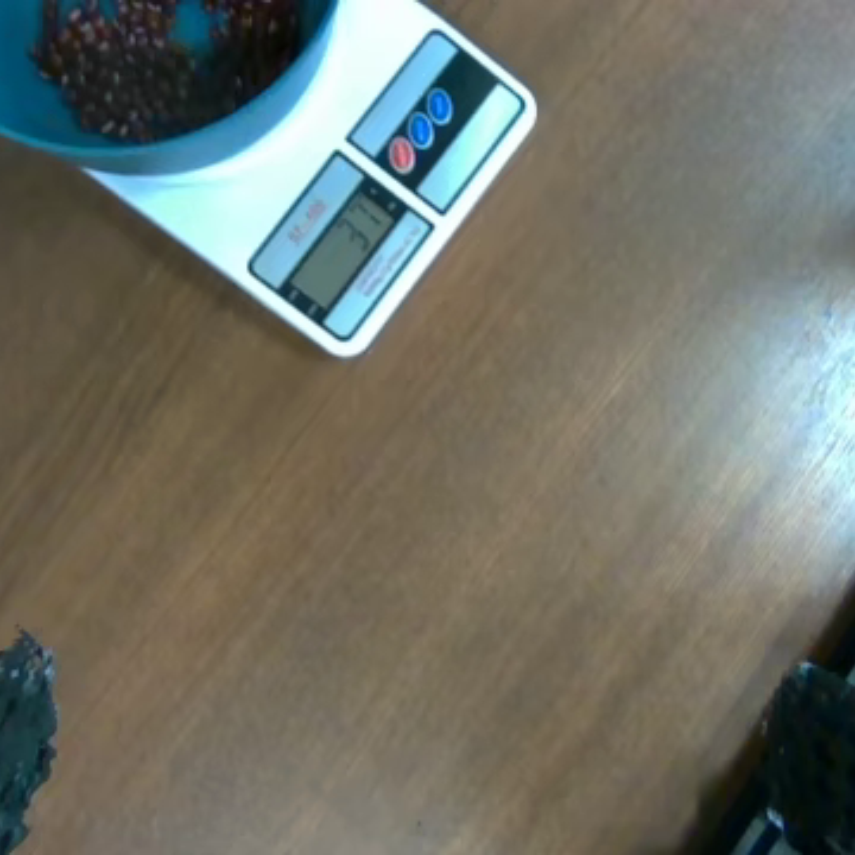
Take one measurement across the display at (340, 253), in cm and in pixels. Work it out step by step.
True size ≈ 5.1 cm
Endpoints: (308, 295), (378, 204)
Size in the image = √((378 − 308)² + (295 − 204)²) = 115 px
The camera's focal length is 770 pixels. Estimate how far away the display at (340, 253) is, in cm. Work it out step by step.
Depth = focal length × true size / size in the image = 770 × 5.1 / 115 = 34.1 cm
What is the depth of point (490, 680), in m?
0.351
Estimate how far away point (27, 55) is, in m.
0.321
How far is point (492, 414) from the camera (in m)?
0.360
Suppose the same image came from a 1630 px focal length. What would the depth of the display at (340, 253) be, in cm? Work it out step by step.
Depth = focal length × true size / size in the image = 1630 × 5.1 / 115 = 72.3 cm
